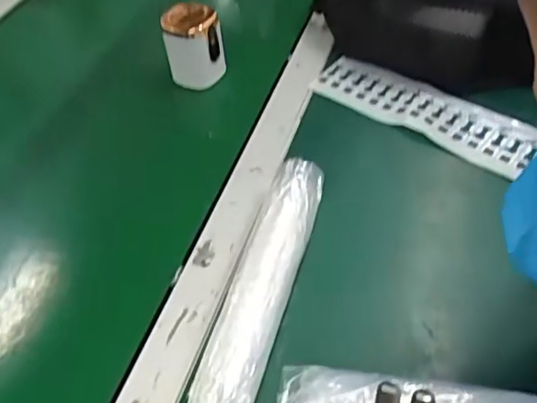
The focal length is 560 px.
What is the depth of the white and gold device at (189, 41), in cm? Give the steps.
Edge pixels: (185, 2), (200, 91)
True size ≈ 10.0 cm
Size in pixels = √((200 - 185)² + (91 - 2)²) = 90 px
Distance from the camera = focal length × true size / size in pixels = 560 × 10.0 / 90 = 62.2 cm
